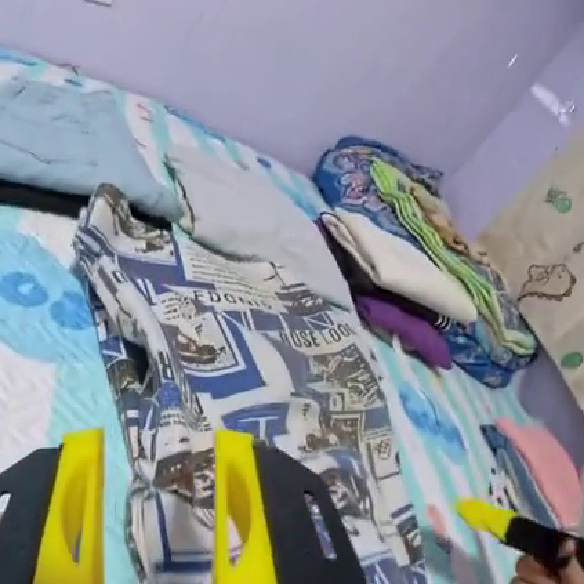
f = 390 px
The depth of pixel (279, 151) is 1.821 meters.
Measured from the camera, pixel (213, 199) is 0.755 meters away.
The 3D distance between pixel (43, 192) and pixel (71, 405) comes to 0.342 meters.
Comparing pixel (43, 192) with pixel (441, 471), the object at greater depth is pixel (441, 471).
Of pixel (135, 456) and pixel (460, 340), the one with the larger depth is pixel (460, 340).
The distance from the camera to pixel (71, 405) comes out to 0.279 meters.
The distance separating pixel (135, 456) and pixel (441, 471) is roughly 0.611 meters.
